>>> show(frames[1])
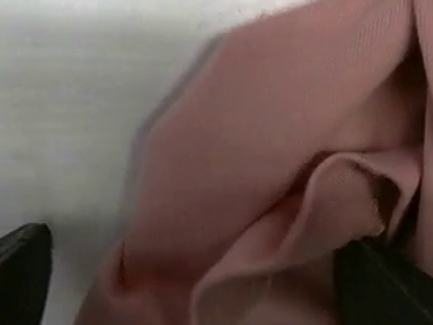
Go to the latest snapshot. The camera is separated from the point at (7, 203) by 0.145 m.
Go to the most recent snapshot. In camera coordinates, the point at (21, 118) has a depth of 0.140 m.
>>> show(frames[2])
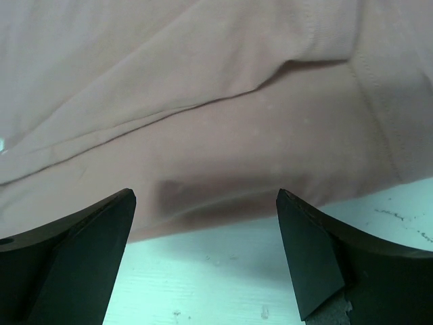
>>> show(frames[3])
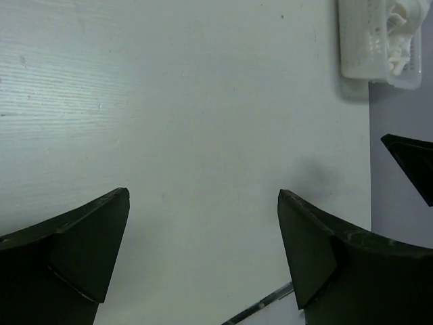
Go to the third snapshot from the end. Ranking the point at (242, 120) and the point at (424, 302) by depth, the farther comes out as the point at (242, 120).
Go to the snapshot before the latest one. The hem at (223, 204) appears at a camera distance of 0.174 m.
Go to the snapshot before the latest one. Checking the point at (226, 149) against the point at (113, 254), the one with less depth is the point at (113, 254).
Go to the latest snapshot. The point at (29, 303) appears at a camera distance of 0.071 m.
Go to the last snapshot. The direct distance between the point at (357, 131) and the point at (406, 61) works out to 0.190 m.
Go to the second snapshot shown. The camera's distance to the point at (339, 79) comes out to 0.129 m.
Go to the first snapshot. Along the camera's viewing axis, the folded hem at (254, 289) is 0.135 m out.
